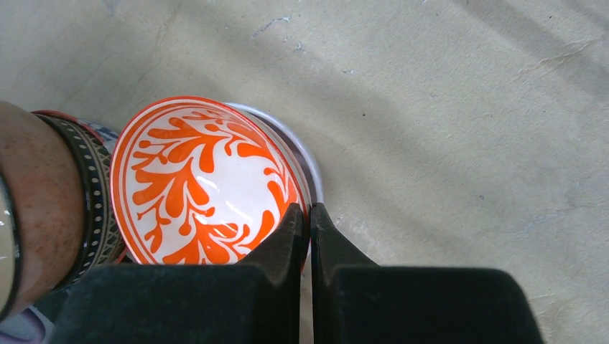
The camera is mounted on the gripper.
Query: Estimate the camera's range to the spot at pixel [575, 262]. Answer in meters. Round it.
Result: Around 0.19 meters.
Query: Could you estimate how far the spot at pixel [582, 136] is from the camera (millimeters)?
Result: Around 178 millimeters.
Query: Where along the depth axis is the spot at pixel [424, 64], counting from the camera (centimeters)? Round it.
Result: Around 19 centimeters.
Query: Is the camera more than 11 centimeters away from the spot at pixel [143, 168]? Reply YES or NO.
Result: YES.
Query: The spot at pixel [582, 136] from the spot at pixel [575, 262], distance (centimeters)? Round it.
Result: Around 8 centimeters.
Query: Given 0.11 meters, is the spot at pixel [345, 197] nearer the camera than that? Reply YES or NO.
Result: NO.
